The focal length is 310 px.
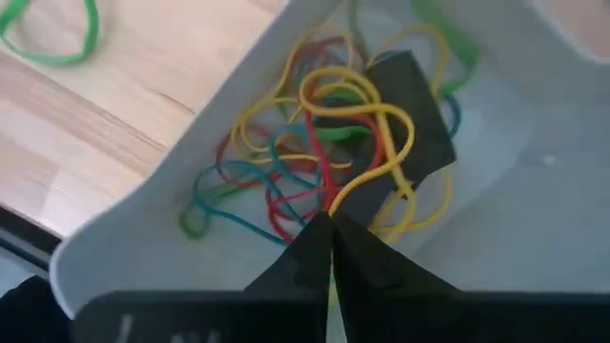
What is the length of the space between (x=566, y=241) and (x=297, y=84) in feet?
0.42

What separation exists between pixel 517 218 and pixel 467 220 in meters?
0.03

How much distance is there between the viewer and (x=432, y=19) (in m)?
0.15

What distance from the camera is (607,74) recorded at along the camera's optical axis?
10.3cm

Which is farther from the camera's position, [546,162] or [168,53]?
[168,53]

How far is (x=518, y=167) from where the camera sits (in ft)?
0.52

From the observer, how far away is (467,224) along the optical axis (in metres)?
0.16

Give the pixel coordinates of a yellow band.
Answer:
(396, 143)

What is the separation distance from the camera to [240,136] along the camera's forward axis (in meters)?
0.17

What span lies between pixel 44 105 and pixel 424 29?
22.0 centimetres

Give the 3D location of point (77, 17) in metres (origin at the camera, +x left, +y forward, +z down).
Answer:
(0.125, 0.171, -0.085)

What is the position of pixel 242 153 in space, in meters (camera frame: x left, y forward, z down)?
(0.033, 0.172, -0.009)

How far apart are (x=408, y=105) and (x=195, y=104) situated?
0.12m

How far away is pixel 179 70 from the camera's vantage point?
172 millimetres

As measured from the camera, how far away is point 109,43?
6.78 inches

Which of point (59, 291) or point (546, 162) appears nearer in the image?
point (59, 291)

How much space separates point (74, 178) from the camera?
0.19 meters

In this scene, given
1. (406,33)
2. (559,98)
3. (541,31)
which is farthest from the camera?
(406,33)
